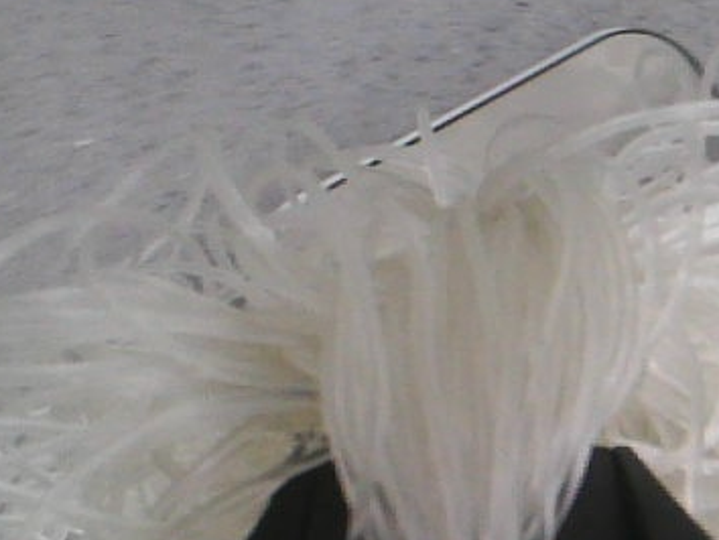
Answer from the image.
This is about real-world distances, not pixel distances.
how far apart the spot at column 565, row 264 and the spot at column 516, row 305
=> 10 mm
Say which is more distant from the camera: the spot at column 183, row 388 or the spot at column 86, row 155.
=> the spot at column 86, row 155
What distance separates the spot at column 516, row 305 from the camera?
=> 109 mm
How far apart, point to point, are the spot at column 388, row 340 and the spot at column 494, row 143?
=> 211 mm
